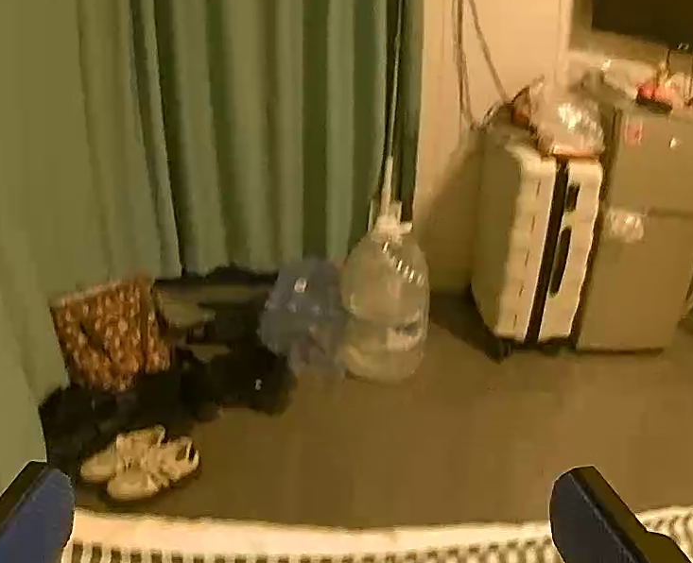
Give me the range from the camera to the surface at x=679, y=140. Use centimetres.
146.7 centimetres
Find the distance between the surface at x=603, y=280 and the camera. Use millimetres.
1649 millimetres
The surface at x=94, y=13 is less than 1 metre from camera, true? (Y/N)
N
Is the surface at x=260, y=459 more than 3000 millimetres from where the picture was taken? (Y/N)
N
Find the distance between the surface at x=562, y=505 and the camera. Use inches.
4.0 inches
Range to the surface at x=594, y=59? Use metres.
1.723 metres
